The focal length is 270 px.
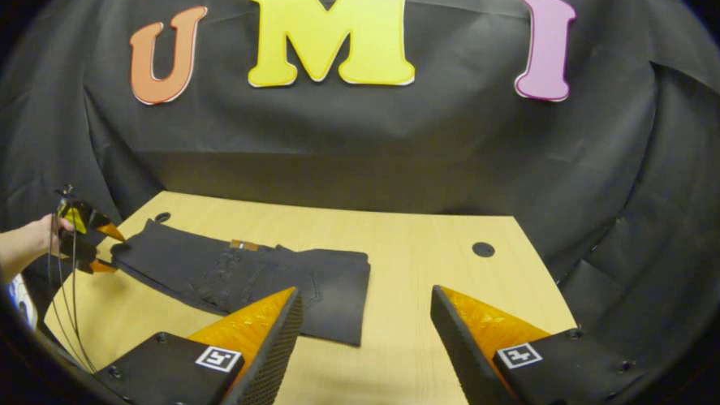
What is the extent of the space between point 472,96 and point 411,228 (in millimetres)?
367

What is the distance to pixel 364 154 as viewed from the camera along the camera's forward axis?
0.573 meters

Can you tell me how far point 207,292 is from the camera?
0.405 meters

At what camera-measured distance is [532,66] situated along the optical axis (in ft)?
1.342

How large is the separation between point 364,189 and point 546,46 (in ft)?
1.965

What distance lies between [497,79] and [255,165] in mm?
611

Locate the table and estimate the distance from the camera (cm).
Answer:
(412,375), 30.6 cm

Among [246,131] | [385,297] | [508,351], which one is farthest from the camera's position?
[246,131]

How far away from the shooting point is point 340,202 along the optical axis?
0.666m

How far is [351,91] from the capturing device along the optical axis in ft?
1.631

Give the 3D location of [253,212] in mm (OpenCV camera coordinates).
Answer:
(-282, 32, 659)

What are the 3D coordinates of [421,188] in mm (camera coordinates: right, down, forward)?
(148, -36, 616)

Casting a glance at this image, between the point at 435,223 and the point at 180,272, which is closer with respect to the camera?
the point at 180,272

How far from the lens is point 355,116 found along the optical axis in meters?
0.522

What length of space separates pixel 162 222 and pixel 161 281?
10.15 inches

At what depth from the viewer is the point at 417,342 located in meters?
0.359

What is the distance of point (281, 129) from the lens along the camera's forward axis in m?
0.557

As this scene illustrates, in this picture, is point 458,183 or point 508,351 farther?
point 458,183
